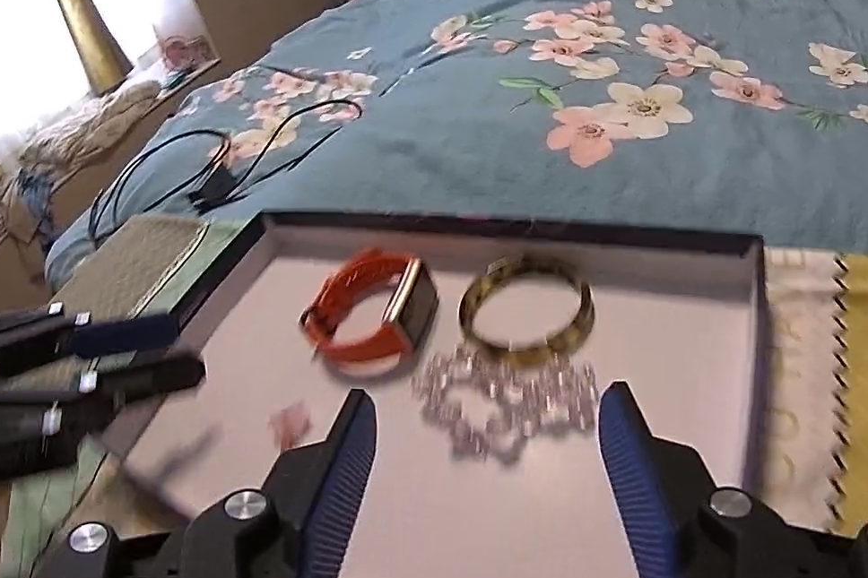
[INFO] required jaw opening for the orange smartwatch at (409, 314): 6.5 centimeters.
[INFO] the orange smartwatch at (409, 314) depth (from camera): 25.2 centimeters.
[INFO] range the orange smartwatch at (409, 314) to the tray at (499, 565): 12.1 centimeters.
